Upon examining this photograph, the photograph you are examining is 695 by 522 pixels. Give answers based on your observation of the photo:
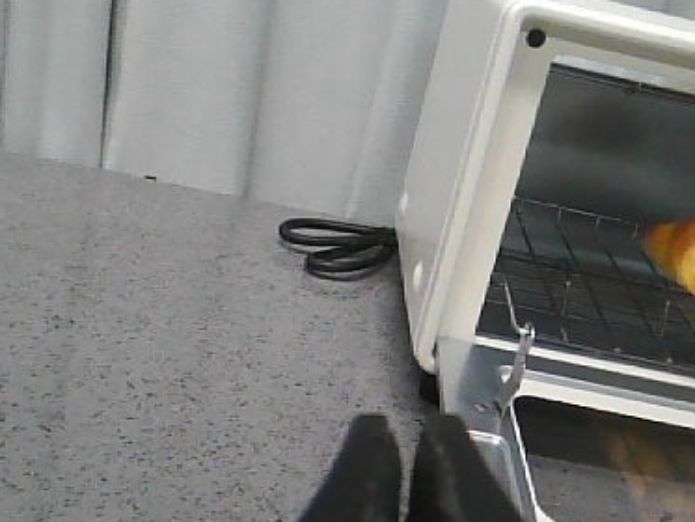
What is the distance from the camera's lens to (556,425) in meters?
0.462

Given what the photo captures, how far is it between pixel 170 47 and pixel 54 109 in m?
0.095

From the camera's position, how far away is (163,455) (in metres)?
0.381

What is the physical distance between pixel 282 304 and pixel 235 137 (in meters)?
0.197

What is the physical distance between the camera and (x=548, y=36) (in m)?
0.381

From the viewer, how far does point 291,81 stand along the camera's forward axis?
2.247 feet

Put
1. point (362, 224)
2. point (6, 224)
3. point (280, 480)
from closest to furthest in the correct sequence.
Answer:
point (280, 480) < point (6, 224) < point (362, 224)

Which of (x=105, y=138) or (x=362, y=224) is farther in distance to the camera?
(x=105, y=138)

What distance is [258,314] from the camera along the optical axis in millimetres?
518

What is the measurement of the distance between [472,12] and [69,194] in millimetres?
308

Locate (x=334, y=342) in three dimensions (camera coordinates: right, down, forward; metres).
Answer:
(-0.007, 0.044, 0.503)

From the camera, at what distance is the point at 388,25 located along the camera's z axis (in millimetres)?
667

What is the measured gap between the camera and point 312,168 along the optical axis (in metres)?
0.708

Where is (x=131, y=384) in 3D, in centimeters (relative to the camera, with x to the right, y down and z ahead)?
(-9.7, 5.5, 42.6)

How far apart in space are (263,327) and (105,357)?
92 mm

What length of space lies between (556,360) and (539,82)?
0.443 ft

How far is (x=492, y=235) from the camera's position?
1.353ft

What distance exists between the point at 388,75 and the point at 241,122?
0.114 meters

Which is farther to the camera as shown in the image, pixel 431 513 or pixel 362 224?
pixel 362 224

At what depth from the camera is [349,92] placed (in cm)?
68.7

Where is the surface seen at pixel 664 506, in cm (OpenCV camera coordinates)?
(14.4, 11.1, 41.6)

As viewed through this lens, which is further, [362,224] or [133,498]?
[362,224]

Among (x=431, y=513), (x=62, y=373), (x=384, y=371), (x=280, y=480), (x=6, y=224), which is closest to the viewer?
(x=431, y=513)
